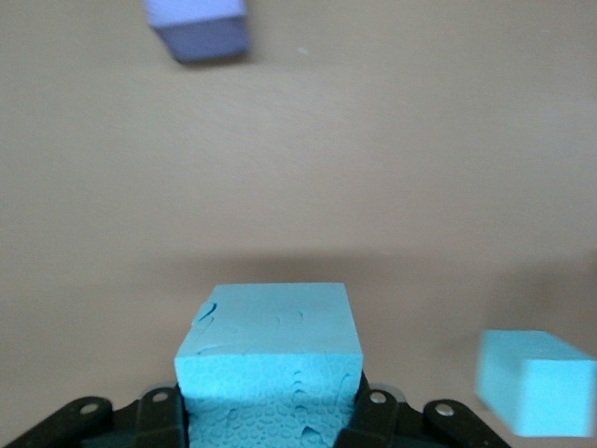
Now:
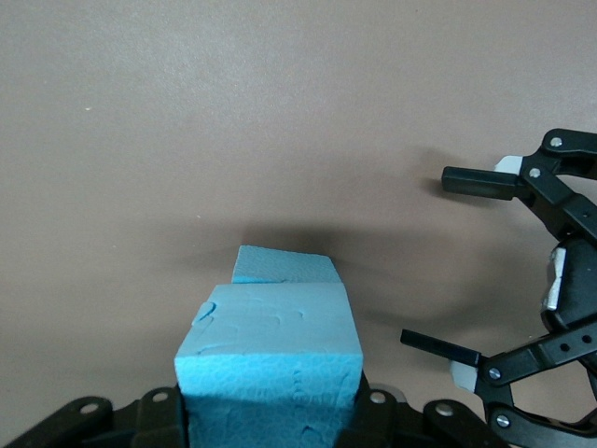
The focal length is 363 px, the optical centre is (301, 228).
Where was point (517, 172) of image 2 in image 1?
out of view
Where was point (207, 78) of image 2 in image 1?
[461, 223]
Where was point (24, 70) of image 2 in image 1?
[349, 233]
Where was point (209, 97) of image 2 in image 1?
[462, 234]
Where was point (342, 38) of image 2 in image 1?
[546, 185]
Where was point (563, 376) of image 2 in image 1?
out of view
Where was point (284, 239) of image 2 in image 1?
[513, 322]
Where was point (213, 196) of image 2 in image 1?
[465, 299]
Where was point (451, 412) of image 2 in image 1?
on the gripper
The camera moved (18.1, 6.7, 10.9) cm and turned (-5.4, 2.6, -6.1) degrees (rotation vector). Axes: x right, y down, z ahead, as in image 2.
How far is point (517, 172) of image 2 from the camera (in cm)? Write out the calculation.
Same point in image 1: out of view, so can't triangulate
Estimated depth ≈ 18.5 cm
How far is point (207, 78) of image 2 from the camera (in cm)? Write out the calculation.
Same point in image 1: (461, 223)
Lens distortion: small
Corrected for the turn = (461, 223) rotated by (5.4, -2.6, 6.1) degrees = (444, 205)
Shift in x = 444 - 207 = 237 px
Pixels from centre = 444 - 301 = 143 px
Depth = (focal length · move right - pixels from centre · move ahead) / shift = (363 · 18.1 - 143 · 10.9) / 237 = (6570.3 - 1558.7) / 237 = 5011.6 / 237 = 21.1 cm
